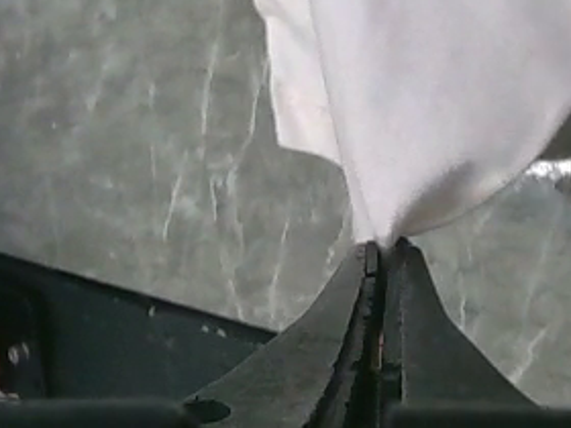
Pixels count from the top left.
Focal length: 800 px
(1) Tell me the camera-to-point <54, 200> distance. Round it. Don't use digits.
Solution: Forty-five centimetres
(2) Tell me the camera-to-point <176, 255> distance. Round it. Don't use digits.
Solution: Thirty-eight centimetres
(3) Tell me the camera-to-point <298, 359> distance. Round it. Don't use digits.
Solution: Nine centimetres
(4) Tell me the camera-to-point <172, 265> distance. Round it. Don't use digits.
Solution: Thirty-eight centimetres
